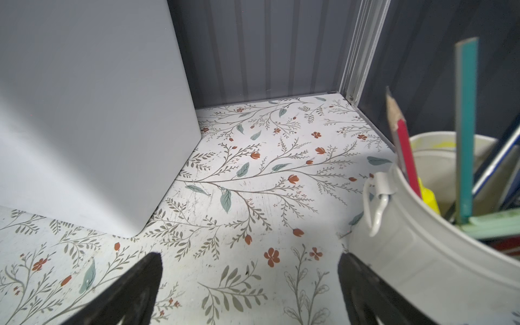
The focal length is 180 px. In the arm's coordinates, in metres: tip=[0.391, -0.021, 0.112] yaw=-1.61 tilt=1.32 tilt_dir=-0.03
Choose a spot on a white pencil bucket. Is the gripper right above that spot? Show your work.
White pencil bucket: at (452, 275)
Spot straight below the gripper: (256, 312)
Offset right in the picture ~ 0.107 m
Offset up in the picture ~ -0.005 m (as if seen from straight overhead; perspective puts the point's pixel above the landing spot)
Picture right, in the arm's axes = (cos(yaw), sin(yaw)) = (cos(-1.61), sin(-1.61)) = (-0.039, -0.999)
Picture up, in the arm's axes = (-sin(yaw), cos(yaw)) = (0.999, -0.039)
Move = offset right * picture right + offset up * picture up = 0.107 * (-0.039, -0.999) + (-0.005) * (0.999, -0.039) = (-0.009, -0.107) m
New position = tip + move = (0.391, -0.021) + (-0.009, -0.107) = (0.382, -0.128) m
Length of the move = sqrt((-0.009)**2 + (-0.107)**2) = 0.107 m
Lined up (within 0.02 m)? 0.107 >= 0.02, so no
